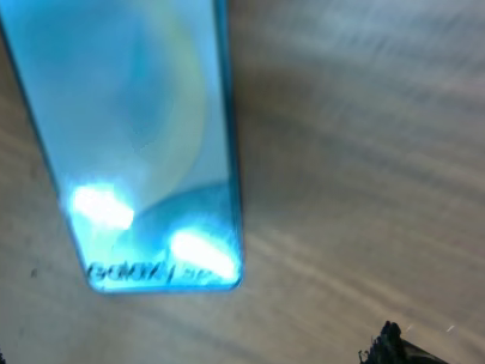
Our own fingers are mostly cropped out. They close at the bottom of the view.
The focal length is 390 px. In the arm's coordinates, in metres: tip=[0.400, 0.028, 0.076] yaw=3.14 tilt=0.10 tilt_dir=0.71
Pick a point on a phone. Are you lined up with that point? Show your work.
Phone: pixel (122, 61)
Spot straight below the gripper: (204, 209)
Gap right in the picture ≈ -0.029 m
Gap up in the picture ≈ 0.056 m
Picture right, in the arm's axes = (cos(yaw), sin(yaw)) = (cos(3.14), sin(3.14)) = (-1.000, 0.002)
Picture up, in the arm's axes = (-sin(yaw), cos(yaw)) = (-0.002, -1.000)
Move = gap right · picture right + gap up · picture up = -0.029 · (-1.000, 0.002) + 0.056 · (-0.002, -1.000) = (0.029, -0.056) m
Target = tip + move = (0.400, 0.028) + (0.029, -0.056) = (0.429, -0.028) m
Length of the move = √(0.029² + (-0.056)²) = 0.063 m
Lined up (within 0.02 m)? 0.063 ≥ 0.02, so no
